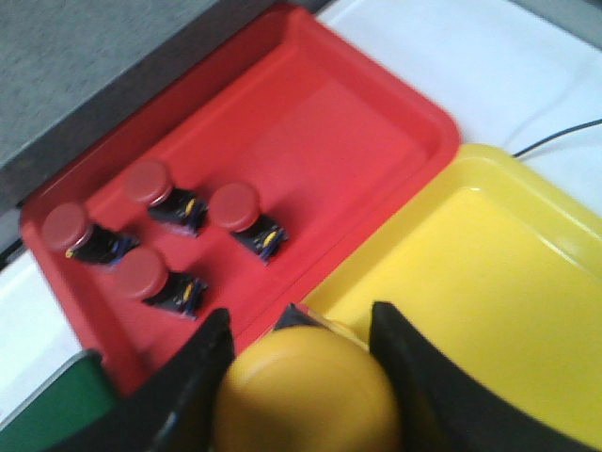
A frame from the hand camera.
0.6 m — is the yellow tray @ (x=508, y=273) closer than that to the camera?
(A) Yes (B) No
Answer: A
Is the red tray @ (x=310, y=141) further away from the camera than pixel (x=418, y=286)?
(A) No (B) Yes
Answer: B
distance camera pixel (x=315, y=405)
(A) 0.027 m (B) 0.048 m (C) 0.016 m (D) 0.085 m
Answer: D
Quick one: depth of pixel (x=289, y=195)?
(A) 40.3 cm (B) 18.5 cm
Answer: A
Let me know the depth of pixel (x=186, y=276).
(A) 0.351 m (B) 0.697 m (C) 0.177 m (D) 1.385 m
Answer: A
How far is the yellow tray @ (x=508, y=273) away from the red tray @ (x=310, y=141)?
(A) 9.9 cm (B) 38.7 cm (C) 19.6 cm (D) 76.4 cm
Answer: C
